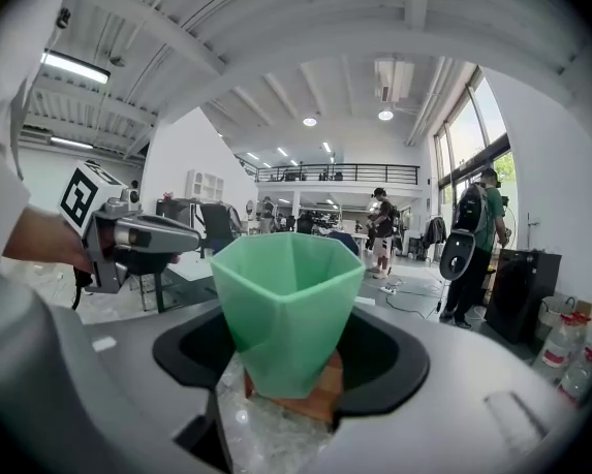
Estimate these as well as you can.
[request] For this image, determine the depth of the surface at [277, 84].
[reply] The distance from the camera to the surface at [277, 84] comes out to 14.1 feet.
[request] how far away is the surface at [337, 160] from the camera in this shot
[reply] The surface at [337, 160] sits 24.3 feet from the camera.
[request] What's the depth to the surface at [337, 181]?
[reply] As far as I can tell, the surface at [337, 181] is 20.6 feet from the camera.
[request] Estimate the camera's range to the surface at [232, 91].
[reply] In camera coordinates, the surface at [232, 91] has a depth of 15.2 feet.
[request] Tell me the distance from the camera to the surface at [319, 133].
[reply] The scene depth at the surface at [319, 133] is 21.4 feet.
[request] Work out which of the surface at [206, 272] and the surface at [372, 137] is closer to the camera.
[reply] Measured from the camera, the closer of the surface at [206, 272] and the surface at [372, 137] is the surface at [206, 272].
